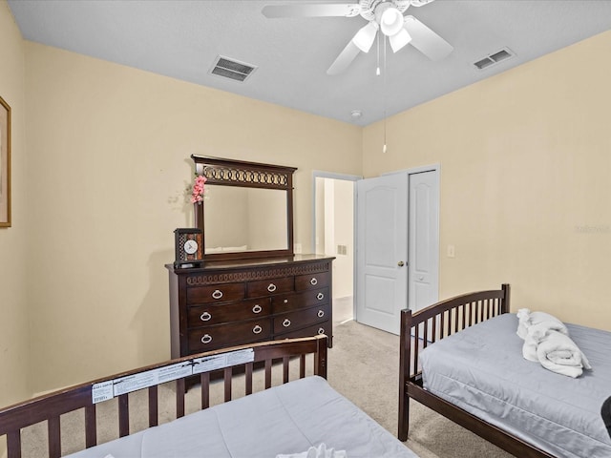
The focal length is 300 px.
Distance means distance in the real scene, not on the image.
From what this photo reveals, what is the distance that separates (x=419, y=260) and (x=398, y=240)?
0.33 m

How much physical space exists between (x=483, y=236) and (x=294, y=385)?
101 inches

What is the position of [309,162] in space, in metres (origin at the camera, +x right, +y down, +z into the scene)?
(0.05, -0.85, 3.88)

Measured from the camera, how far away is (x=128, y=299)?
2732mm

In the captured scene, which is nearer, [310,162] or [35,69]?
[35,69]

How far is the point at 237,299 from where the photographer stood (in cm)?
271

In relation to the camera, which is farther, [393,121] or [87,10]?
[393,121]

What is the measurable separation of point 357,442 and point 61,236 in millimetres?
2664

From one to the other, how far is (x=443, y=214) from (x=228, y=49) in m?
2.71

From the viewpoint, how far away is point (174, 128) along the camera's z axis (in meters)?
2.95

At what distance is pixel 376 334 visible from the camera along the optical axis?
3.84 meters

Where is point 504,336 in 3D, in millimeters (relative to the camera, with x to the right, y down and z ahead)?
(1321, 713, 2010)

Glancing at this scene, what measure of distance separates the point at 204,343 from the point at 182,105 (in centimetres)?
226

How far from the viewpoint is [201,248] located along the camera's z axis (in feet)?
9.25

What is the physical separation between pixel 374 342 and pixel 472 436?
5.35 feet

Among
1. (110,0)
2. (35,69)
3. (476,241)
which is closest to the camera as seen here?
(110,0)

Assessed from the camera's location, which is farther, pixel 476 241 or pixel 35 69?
pixel 476 241

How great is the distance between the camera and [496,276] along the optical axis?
2984mm

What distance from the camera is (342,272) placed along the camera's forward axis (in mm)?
5598

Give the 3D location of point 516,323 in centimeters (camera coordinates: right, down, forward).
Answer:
(157, 70, 224)

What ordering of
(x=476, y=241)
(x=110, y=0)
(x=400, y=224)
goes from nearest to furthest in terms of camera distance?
(x=110, y=0), (x=476, y=241), (x=400, y=224)

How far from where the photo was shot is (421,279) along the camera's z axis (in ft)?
12.0

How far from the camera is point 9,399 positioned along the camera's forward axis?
6.29ft
